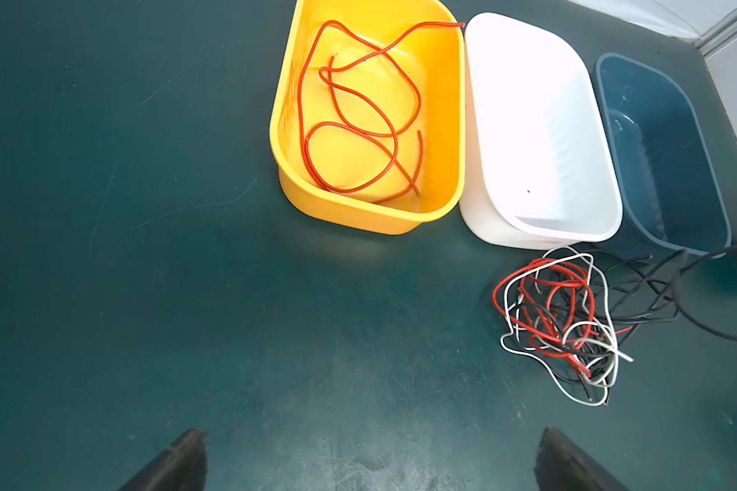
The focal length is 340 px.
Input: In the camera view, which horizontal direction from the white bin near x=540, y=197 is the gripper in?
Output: Left.
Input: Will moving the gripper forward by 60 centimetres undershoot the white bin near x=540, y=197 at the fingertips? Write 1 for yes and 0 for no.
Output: 0
